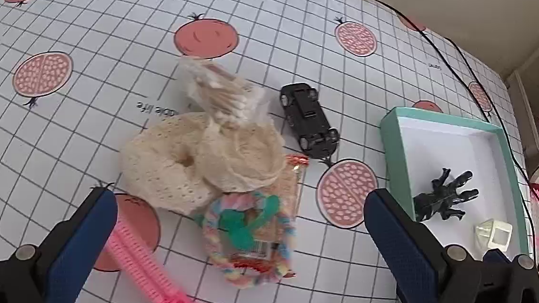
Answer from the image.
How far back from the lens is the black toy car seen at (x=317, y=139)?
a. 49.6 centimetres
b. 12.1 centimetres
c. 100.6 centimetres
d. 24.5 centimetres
d
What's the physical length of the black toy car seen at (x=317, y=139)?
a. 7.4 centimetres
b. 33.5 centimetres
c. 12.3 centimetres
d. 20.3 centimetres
a
